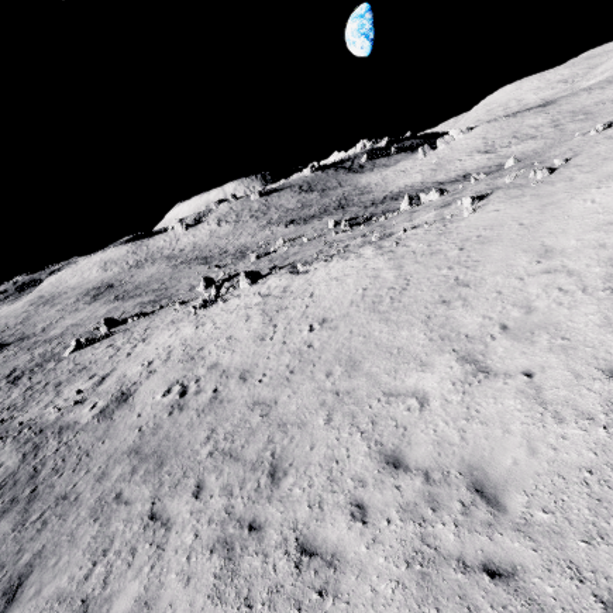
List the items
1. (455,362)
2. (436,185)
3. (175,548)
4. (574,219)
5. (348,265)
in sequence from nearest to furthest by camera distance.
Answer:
1. (175,548)
2. (455,362)
3. (574,219)
4. (348,265)
5. (436,185)

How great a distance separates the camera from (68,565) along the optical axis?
8832mm

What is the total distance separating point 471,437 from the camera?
786 cm

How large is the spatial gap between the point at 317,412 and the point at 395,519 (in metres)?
4.10

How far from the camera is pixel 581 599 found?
492 centimetres

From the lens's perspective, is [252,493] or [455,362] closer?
[252,493]

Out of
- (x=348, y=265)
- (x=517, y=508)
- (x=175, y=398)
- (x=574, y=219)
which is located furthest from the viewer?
(x=348, y=265)

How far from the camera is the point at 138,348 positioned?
27144mm

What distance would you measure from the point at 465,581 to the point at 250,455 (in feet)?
18.6

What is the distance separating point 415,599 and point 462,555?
862mm

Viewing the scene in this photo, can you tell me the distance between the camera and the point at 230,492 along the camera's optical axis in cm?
917

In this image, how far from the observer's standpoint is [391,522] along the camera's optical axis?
22.5ft

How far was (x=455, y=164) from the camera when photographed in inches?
3181

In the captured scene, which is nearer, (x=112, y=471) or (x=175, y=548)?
(x=175, y=548)

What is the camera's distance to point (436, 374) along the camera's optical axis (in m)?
10.1

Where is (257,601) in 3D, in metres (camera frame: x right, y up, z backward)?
(-0.74, -4.39, -6.42)

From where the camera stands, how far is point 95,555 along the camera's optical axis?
8.85 metres

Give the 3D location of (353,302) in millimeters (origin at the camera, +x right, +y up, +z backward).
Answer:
(1663, 99, -16810)

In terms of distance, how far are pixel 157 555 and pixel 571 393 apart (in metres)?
7.97

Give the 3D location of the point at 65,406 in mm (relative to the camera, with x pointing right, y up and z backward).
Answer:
(-11582, -4835, -20644)

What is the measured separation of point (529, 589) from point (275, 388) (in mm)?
8555

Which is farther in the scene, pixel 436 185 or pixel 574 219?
pixel 436 185

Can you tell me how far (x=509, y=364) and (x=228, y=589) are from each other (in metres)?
6.65
